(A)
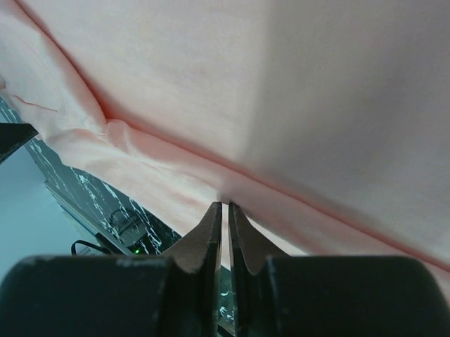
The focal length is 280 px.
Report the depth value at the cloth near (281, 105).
4.2 inches

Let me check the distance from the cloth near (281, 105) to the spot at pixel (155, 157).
3.5 inches

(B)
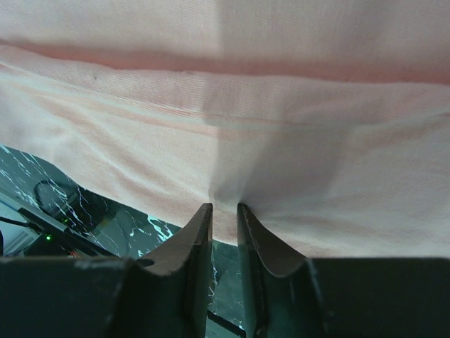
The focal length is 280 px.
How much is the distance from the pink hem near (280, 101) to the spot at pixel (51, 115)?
6.3 inches

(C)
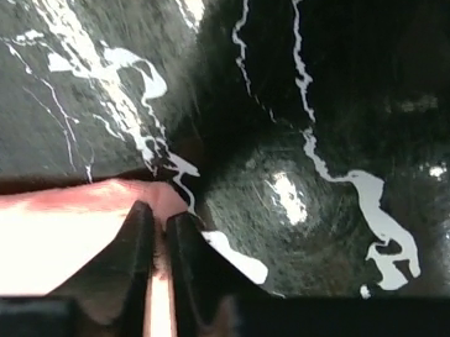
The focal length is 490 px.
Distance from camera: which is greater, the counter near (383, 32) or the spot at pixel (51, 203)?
The spot at pixel (51, 203)

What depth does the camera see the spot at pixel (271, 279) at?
6.6 inches

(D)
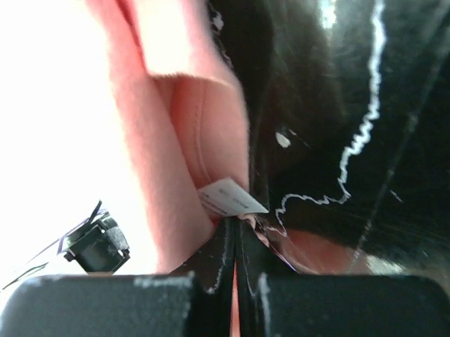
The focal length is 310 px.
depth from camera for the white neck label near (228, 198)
4.8 inches

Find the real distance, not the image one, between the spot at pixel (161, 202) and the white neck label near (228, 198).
1.4 inches

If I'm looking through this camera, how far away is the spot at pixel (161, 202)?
3.7 inches

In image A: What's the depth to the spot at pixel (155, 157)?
6.5 inches

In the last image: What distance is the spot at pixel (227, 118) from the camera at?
3.7 inches

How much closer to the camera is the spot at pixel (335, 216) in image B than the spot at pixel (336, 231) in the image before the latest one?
0.9 inches

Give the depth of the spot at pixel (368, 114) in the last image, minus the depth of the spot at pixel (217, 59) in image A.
-2.2 inches

